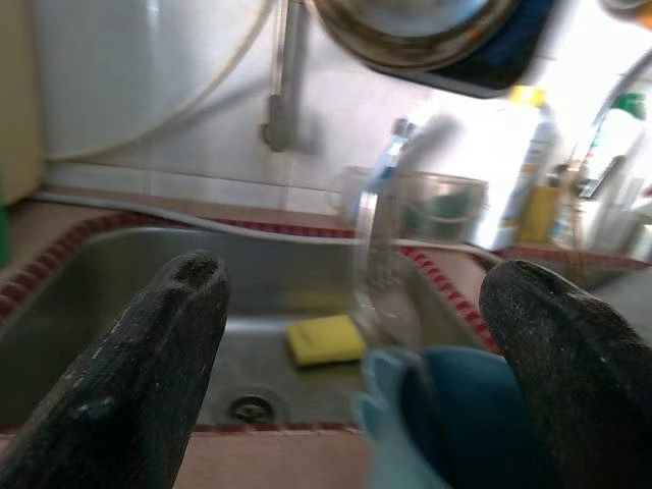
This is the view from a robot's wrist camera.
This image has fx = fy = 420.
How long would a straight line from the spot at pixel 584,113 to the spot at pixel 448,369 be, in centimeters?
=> 63.0 centimeters
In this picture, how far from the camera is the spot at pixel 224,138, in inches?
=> 21.7 inches
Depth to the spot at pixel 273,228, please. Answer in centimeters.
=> 53.3 centimeters
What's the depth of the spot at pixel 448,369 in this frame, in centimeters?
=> 17.4 centimeters
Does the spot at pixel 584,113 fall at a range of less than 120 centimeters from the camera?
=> yes
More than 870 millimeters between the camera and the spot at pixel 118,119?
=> no
